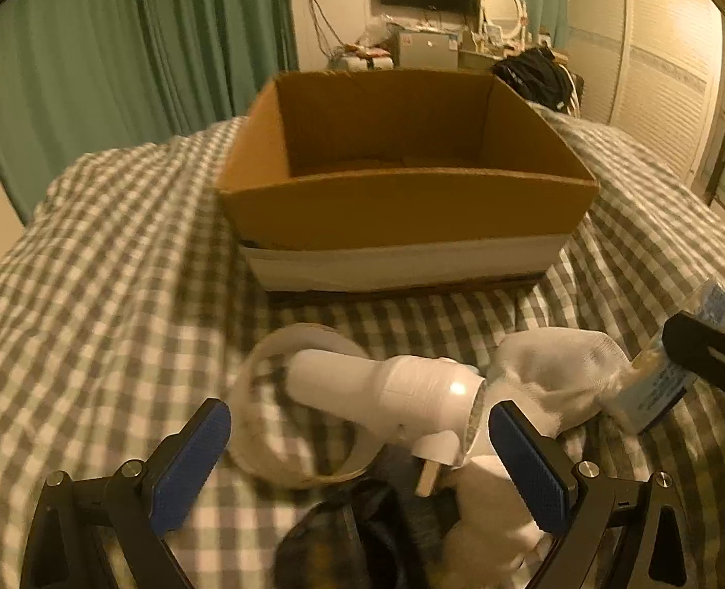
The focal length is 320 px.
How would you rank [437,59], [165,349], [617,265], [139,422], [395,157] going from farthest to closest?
[437,59], [395,157], [617,265], [165,349], [139,422]

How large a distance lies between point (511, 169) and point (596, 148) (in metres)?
0.195

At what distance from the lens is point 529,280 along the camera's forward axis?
22.6 cm

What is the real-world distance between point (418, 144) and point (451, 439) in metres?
0.296

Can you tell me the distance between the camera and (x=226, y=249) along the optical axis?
0.742ft

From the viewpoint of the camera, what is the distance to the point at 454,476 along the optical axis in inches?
4.46

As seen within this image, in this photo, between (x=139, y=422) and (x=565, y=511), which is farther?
(x=139, y=422)

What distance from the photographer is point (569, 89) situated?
95.3cm

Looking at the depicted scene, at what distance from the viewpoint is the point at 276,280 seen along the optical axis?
19.3cm

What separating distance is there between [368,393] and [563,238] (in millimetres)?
163

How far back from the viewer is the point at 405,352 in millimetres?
205

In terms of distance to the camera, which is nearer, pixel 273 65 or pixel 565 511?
pixel 565 511

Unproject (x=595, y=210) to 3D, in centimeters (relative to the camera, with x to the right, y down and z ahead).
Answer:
(22.5, -8.5, 23.7)

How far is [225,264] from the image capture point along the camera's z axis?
0.702ft

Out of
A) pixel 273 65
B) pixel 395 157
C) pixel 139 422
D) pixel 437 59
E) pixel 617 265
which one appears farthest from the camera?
pixel 273 65

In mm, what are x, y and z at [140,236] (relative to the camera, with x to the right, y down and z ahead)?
(-191, -53, 222)

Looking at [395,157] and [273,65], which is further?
[273,65]

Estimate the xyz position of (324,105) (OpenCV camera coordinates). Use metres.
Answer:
(-0.036, -0.182, 0.262)

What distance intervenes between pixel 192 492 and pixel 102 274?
0.183 metres

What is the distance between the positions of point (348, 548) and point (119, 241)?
264mm

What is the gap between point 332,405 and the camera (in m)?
0.143

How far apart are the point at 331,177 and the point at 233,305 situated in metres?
0.113

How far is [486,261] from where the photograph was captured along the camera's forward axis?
0.192 m
